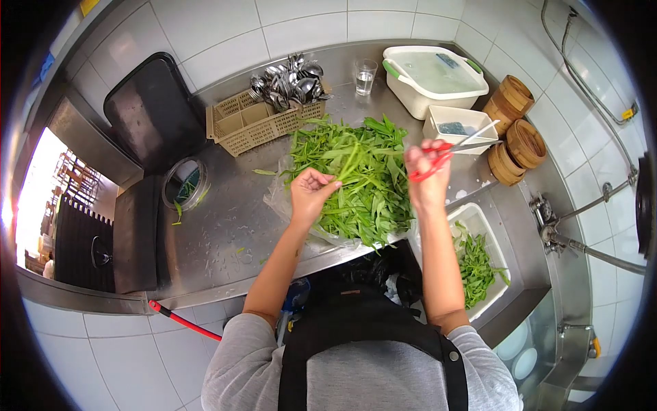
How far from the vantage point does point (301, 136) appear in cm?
67.6

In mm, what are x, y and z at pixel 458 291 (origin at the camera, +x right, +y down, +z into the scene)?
(230, 157, 312)

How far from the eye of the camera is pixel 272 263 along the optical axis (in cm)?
37.3

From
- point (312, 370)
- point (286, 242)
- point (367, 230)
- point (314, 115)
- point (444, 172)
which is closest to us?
point (312, 370)

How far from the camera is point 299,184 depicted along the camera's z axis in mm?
387

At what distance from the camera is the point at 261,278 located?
14.50 inches

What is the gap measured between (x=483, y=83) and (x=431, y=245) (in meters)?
0.775

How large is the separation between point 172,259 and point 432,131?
38.22 inches

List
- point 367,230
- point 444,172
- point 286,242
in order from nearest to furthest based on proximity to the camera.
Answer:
point 444,172
point 286,242
point 367,230

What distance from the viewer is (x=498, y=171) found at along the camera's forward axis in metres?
0.609

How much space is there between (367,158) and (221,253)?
1.647 feet

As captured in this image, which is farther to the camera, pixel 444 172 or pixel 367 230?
pixel 367 230

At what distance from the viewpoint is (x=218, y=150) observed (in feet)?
2.293

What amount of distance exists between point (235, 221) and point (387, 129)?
539 mm

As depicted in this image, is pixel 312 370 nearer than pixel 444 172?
Yes

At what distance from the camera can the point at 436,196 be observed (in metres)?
0.303

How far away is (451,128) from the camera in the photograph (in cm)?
64.0

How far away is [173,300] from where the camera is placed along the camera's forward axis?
471 mm

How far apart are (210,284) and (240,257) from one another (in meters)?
0.140

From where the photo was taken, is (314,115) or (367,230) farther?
(314,115)

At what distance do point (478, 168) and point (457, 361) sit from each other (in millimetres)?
706

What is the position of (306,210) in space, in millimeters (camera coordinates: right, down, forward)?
(-48, 9, 382)

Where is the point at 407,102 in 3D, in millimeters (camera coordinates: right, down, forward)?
(278, -385, 678)
